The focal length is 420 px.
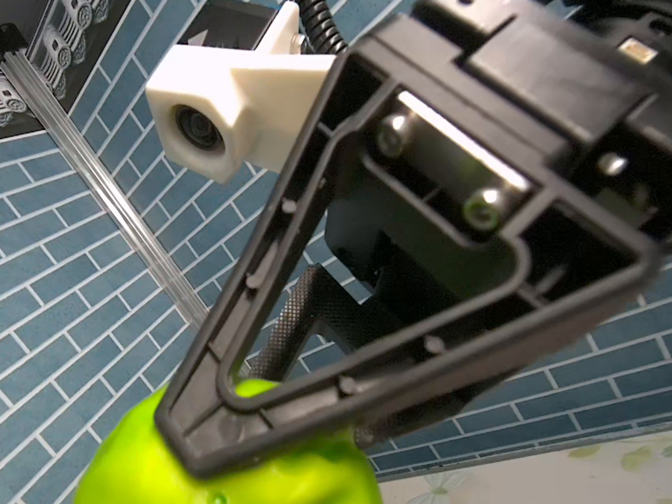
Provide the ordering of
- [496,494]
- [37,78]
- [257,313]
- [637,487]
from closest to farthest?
[257,313] < [637,487] < [496,494] < [37,78]

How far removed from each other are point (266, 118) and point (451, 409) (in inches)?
3.69

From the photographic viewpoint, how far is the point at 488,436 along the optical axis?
743 millimetres

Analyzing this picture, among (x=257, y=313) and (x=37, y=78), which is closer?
(x=257, y=313)

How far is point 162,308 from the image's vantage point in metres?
0.746

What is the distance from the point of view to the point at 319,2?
148mm

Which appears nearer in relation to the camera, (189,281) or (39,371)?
(39,371)

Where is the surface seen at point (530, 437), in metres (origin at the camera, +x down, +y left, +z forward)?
(0.288, -0.307, 0.725)

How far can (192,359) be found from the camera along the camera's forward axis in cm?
7.5

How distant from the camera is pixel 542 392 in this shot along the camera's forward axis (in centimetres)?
69.2

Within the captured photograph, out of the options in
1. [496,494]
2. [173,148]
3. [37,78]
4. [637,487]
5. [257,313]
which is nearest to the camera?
[257,313]

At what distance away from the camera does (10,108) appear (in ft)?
2.111

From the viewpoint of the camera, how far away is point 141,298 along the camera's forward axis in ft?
2.348

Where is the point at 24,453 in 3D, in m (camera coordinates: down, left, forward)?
(0.236, 0.396, 0.440)

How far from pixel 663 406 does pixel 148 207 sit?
846 millimetres

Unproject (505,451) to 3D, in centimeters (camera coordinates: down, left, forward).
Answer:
(32.1, -28.0, 74.4)

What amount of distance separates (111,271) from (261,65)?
680 mm

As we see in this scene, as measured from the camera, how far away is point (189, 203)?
731mm

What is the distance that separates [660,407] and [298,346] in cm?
72.2

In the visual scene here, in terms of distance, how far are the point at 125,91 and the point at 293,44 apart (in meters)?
0.675

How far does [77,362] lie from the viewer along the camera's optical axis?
0.558 m

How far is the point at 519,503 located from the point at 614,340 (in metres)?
0.242

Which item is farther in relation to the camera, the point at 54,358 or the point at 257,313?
the point at 54,358
